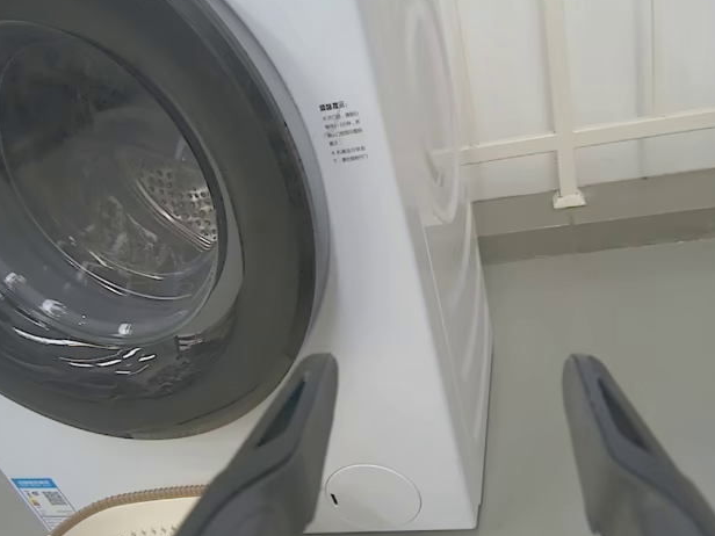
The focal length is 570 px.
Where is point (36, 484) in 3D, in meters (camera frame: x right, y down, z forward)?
(-0.385, 0.262, 0.732)

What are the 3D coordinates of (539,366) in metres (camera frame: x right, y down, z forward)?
(0.280, 0.152, 0.857)

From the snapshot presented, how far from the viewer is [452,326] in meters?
0.552

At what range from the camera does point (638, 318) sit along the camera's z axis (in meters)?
0.902

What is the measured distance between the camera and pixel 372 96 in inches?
16.28

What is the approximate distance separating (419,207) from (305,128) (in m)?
0.110

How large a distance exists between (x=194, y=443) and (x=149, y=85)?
36.9cm

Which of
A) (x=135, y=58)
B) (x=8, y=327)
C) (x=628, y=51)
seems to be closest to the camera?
(x=135, y=58)

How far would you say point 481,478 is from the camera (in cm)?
63.1

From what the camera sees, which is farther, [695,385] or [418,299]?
[695,385]

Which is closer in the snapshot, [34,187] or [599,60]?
[34,187]

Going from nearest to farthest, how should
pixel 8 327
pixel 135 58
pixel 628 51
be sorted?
pixel 135 58, pixel 8 327, pixel 628 51

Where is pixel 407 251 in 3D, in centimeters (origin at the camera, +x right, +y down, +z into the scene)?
(4.1, -1.4, 46.0)

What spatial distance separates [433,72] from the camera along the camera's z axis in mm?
587

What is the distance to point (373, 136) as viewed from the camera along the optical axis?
426mm

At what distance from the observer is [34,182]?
0.574 m

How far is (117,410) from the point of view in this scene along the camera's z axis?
0.579m

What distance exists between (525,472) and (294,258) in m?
0.419

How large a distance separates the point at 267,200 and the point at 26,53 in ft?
0.796

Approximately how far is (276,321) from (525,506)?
368 mm

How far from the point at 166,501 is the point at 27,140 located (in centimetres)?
38.4

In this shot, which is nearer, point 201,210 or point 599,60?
point 201,210

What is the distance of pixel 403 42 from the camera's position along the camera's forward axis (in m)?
0.482
